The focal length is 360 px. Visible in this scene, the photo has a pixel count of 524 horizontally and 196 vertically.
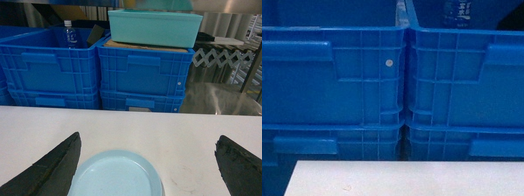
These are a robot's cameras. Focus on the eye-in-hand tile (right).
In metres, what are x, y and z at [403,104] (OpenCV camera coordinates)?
(0.017, 0.012, 0.586)

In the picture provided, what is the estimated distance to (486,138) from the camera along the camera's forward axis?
579 mm

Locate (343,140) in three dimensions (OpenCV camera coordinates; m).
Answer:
(-0.082, 0.070, 0.572)

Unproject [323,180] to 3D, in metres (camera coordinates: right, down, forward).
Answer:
(-0.104, 0.124, 0.518)

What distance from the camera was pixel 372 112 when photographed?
556 millimetres

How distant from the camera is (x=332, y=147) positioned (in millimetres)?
564

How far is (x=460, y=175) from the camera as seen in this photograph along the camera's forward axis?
538 millimetres

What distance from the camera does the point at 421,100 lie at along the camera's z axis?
1.833 feet

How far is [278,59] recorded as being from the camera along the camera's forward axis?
498mm

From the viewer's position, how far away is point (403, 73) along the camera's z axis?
1.840 feet

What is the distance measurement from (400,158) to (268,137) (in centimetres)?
22.3

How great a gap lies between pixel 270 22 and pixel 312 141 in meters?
0.398

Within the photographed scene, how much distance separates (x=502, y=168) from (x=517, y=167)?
2.5 cm

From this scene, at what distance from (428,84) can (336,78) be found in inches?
5.46

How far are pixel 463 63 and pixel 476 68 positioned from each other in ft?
0.070

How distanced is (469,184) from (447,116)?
0.369 feet

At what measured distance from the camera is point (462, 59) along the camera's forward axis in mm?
527

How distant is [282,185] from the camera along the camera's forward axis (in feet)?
1.994
